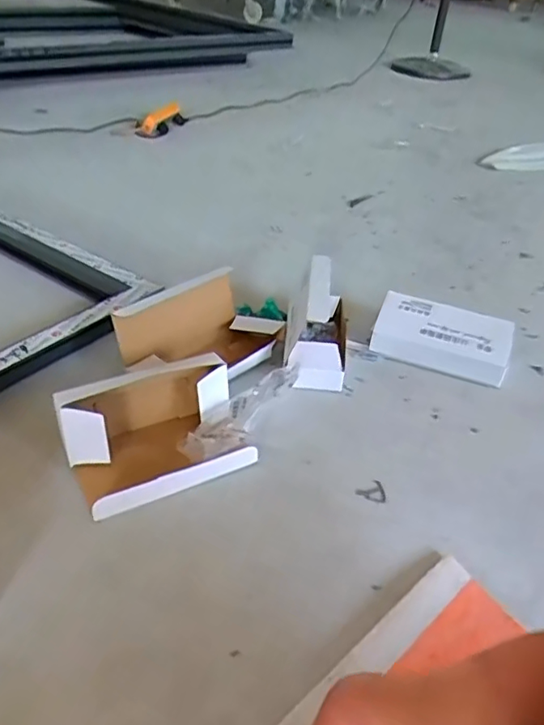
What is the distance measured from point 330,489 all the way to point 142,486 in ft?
0.80

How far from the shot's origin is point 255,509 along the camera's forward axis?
69.9cm

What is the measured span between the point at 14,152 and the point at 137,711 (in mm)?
1585

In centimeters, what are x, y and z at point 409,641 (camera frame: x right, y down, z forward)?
(13.9, 28.3, 57.8)

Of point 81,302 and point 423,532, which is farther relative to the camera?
point 81,302

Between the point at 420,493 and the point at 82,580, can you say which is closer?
the point at 82,580

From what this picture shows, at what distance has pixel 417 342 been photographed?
969mm

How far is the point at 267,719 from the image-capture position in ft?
1.71

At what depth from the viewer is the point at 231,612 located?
0.60 metres

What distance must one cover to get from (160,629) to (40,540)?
0.18 meters

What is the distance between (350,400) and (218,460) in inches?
10.39

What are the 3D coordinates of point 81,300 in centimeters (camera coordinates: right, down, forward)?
(-35.1, -11.4, 105.0)

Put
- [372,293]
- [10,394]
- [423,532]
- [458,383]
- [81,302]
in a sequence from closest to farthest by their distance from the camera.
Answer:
[423,532] → [10,394] → [458,383] → [81,302] → [372,293]

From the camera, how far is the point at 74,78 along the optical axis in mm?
2109

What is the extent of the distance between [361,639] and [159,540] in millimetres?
245

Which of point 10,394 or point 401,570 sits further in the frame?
point 10,394

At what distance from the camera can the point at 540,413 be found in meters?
0.91

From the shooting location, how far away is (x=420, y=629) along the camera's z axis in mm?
590

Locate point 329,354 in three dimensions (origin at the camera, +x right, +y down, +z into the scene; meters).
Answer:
(0.089, -0.012, 0.888)

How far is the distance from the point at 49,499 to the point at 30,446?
0.309 ft

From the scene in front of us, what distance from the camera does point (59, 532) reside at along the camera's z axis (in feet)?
2.18

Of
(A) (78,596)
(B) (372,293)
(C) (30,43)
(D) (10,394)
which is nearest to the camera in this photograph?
(A) (78,596)

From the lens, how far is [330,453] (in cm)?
79.3
